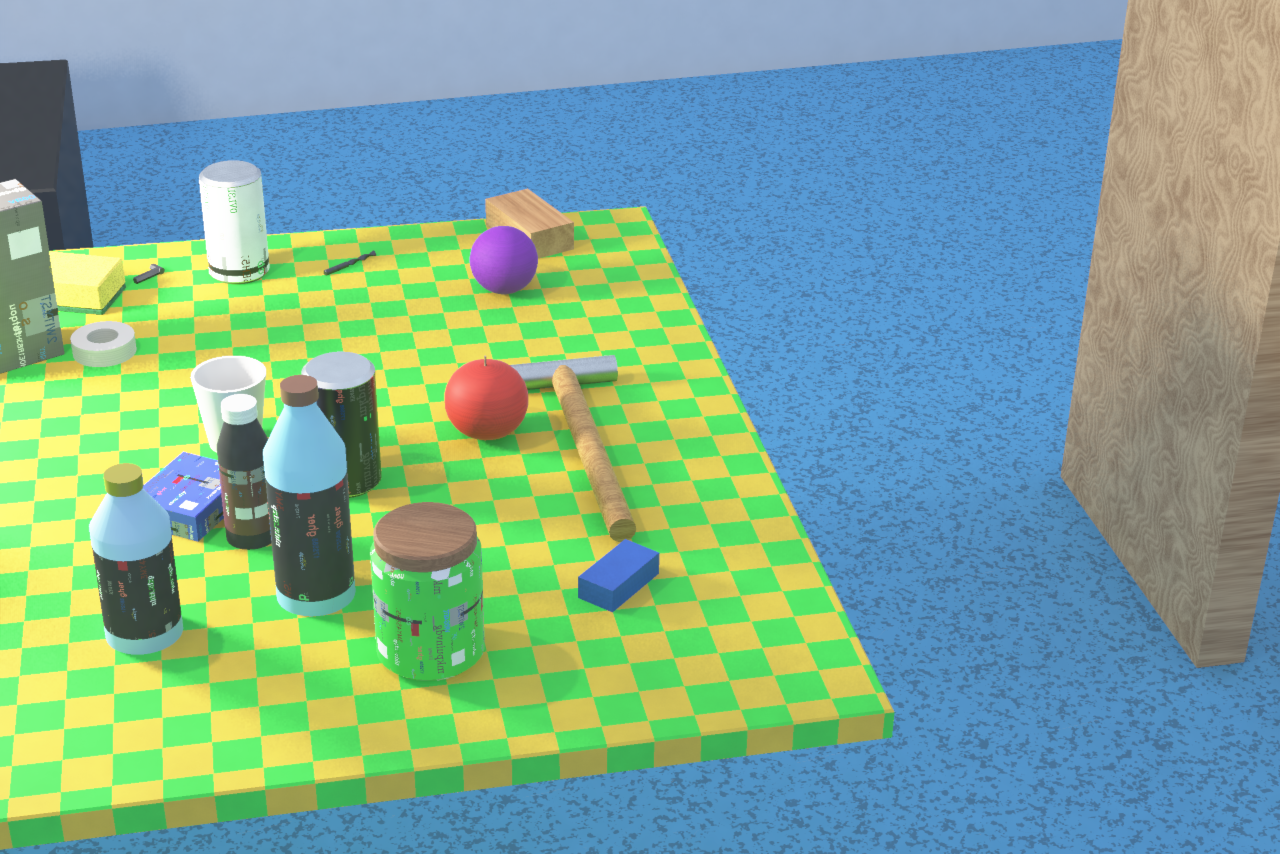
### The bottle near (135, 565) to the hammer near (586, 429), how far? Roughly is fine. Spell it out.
forty-eight centimetres

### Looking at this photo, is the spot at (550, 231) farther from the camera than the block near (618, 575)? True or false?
true

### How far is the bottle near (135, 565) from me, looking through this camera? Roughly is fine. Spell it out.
one hundred sixty-three centimetres

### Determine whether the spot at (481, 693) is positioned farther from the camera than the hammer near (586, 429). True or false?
false

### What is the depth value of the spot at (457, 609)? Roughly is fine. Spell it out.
one hundred sixty-two centimetres

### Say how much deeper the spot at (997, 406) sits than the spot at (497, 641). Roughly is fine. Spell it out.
one hundred ninety-seven centimetres

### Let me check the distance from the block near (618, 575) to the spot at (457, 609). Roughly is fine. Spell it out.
eighteen centimetres

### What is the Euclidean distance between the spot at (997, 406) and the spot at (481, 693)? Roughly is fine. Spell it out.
two hundred eighteen centimetres

